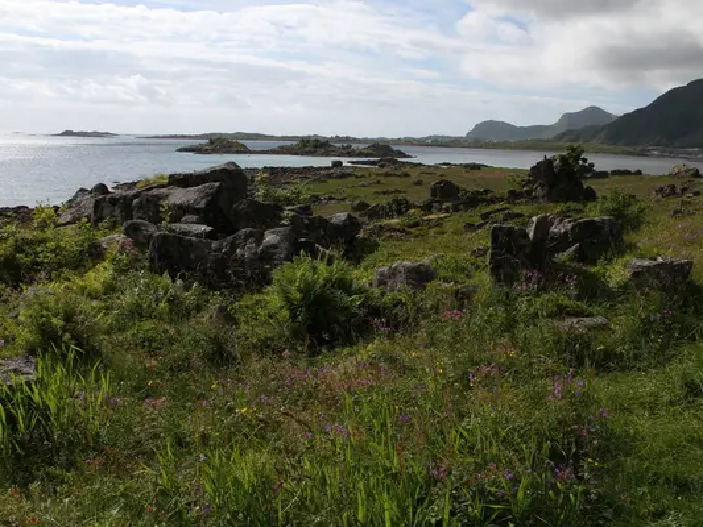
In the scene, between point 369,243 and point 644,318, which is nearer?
point 644,318

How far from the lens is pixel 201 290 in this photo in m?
13.6

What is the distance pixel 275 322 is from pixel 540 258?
6.04 m

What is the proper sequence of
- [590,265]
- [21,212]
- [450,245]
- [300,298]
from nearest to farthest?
[300,298]
[590,265]
[450,245]
[21,212]

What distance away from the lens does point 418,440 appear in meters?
5.16

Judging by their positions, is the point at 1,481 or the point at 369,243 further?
the point at 369,243

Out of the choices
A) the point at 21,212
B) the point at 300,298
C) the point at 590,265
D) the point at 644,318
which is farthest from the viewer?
the point at 21,212

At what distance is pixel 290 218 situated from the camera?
21.0 m

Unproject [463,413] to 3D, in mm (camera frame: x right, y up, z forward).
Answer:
(1237, -1650, 5944)

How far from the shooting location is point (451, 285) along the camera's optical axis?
449 inches

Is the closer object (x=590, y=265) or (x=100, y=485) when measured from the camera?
(x=100, y=485)

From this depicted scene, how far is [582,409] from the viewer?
579 centimetres

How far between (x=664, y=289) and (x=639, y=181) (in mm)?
45757

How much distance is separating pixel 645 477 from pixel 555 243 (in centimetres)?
1160

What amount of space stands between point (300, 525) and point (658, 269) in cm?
844

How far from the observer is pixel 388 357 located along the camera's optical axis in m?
8.29

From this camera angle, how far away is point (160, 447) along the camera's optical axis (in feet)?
19.9

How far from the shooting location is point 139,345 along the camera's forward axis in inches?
391

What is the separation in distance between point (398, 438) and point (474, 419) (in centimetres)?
79

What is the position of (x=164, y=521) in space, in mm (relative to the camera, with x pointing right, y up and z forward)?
(-1597, -2201, 4656)

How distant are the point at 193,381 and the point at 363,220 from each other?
2536 centimetres

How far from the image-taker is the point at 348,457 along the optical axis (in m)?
4.65

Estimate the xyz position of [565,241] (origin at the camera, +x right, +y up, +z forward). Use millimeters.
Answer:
(6302, 641, 15832)
